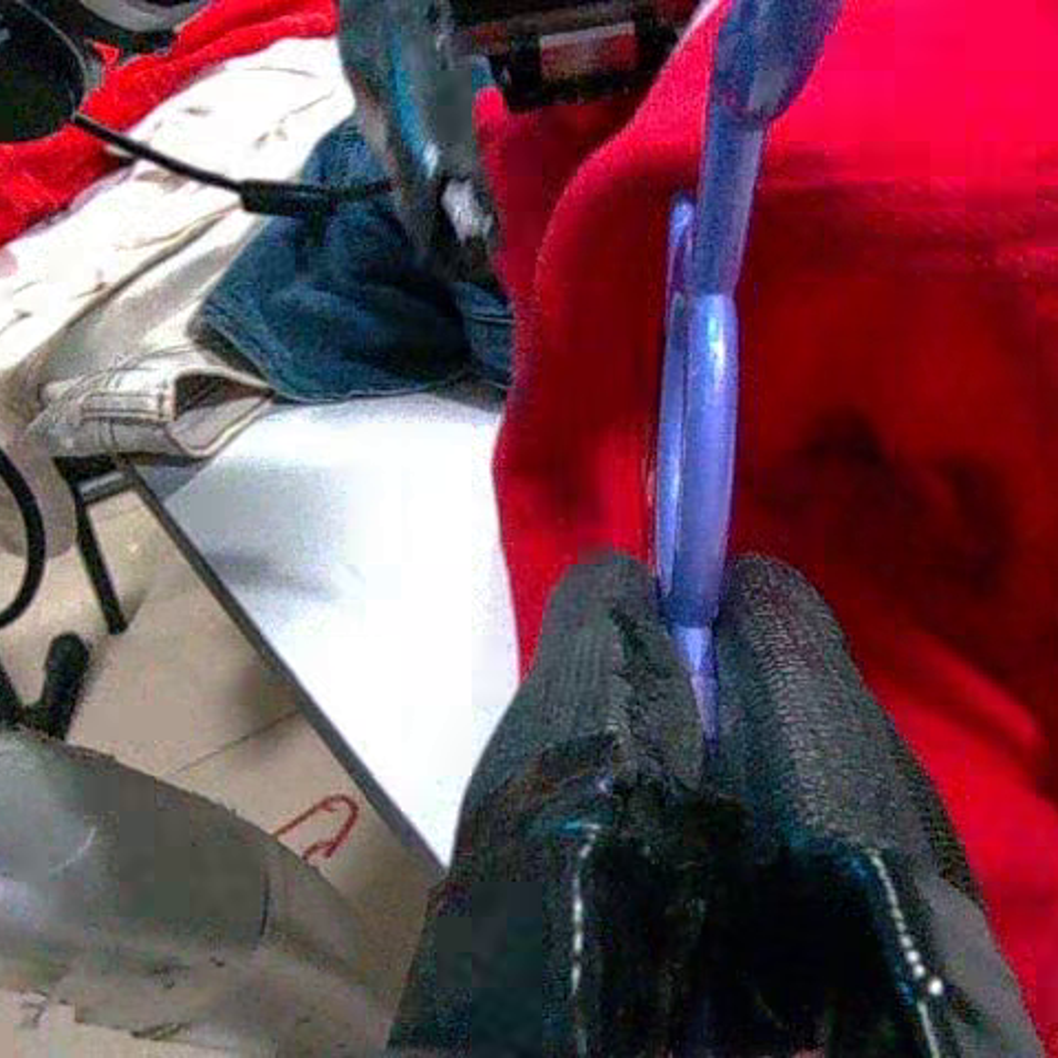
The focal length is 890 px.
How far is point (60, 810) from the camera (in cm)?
34.7
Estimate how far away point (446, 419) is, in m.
0.416
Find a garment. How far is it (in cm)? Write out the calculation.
Location: (327, 303)
Opposite edges: (344, 204), (361, 395)
Apparent size = sqrt((361 - 344)^2 + (395 - 204)^2) = 192 px
True size: about 8.9 cm
Distance = focal length * true size / apparent size = 890 * 8.9 / 192 = 41.3 cm
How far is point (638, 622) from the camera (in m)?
0.076
